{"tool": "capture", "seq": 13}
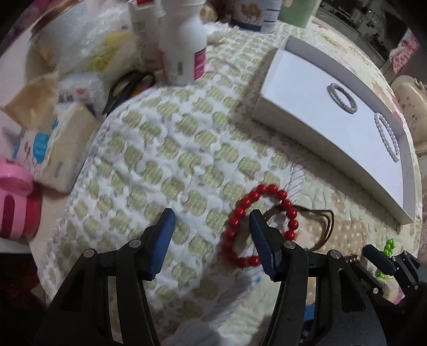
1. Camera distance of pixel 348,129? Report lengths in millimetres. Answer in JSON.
{"estimate_mm": 160}
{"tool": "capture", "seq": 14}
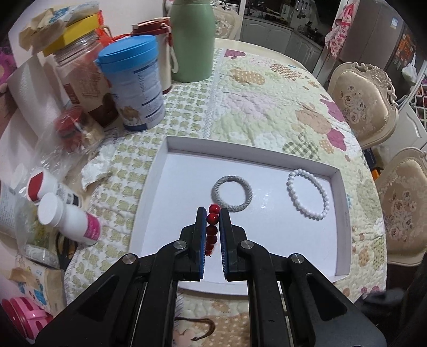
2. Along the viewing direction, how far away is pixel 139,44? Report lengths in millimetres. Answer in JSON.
{"estimate_mm": 166}
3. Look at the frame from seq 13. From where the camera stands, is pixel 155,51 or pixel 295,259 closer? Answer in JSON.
{"estimate": "pixel 295,259"}
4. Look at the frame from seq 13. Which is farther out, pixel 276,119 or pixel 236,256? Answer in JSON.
{"estimate": "pixel 276,119"}
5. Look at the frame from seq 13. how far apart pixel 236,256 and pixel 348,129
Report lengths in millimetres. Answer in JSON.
{"estimate_mm": 214}
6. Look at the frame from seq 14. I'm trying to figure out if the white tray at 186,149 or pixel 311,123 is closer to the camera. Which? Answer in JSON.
{"estimate": "white tray at 186,149"}
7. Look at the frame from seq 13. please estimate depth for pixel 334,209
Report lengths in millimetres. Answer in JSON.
{"estimate_mm": 131}
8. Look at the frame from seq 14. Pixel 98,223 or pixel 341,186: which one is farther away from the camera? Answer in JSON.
{"estimate": "pixel 341,186"}
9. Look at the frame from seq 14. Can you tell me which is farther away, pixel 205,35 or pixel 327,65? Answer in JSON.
{"estimate": "pixel 327,65"}
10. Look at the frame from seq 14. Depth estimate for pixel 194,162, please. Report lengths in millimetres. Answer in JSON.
{"estimate_mm": 273}
